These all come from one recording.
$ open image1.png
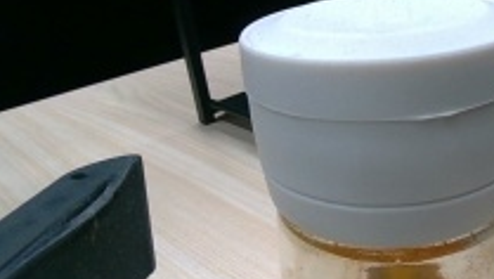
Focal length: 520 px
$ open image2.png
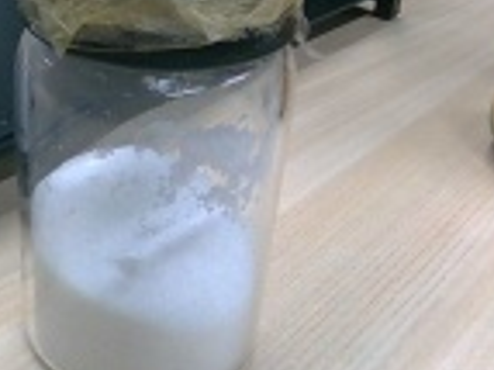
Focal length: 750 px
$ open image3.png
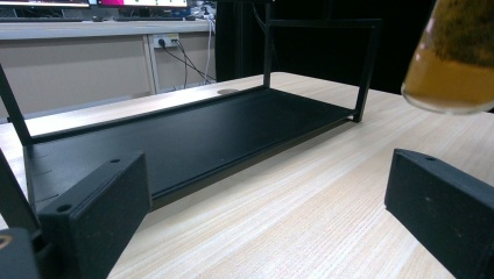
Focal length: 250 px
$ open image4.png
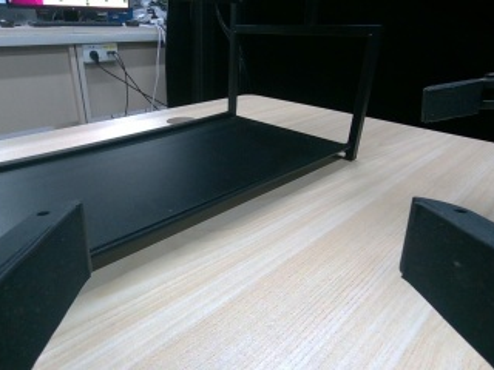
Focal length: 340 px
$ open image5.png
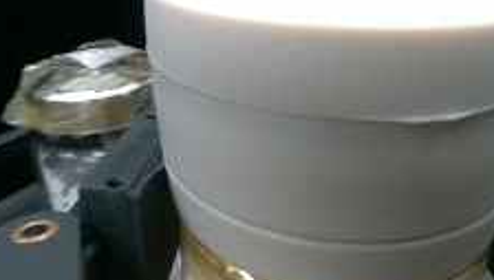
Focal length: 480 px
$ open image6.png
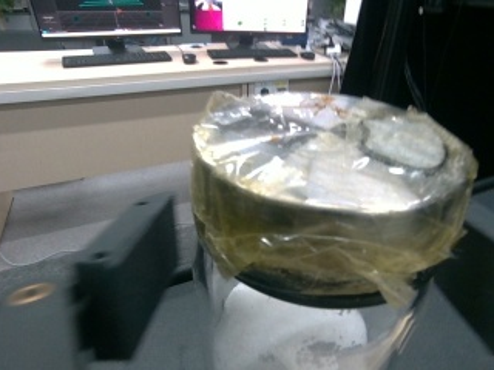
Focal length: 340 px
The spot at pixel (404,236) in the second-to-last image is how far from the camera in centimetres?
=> 6.3 cm
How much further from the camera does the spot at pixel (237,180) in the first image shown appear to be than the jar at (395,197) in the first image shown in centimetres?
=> 25.9 cm
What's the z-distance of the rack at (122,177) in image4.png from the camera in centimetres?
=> 31.8 cm
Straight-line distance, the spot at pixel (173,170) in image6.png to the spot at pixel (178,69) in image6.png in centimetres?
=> 89.2 cm
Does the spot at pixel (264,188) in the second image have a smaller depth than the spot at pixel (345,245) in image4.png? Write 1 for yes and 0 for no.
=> 1
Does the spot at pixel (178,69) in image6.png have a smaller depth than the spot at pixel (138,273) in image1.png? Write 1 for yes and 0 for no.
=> 0
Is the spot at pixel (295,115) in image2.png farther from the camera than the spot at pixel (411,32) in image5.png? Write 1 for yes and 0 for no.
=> 1
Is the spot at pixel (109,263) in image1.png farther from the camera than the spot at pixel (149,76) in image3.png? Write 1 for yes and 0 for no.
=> 0
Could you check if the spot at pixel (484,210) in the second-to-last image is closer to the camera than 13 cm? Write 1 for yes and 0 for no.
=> 1
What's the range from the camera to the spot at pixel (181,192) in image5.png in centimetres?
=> 7.3 cm
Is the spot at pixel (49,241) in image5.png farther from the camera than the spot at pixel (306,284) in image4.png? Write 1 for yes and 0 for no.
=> 0
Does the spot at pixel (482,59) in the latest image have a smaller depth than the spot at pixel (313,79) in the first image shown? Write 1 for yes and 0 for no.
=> 0
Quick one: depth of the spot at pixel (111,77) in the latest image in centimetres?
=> 134.2 cm
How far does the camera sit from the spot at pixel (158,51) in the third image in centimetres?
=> 161.8 cm
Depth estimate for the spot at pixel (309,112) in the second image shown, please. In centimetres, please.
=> 33.3 cm
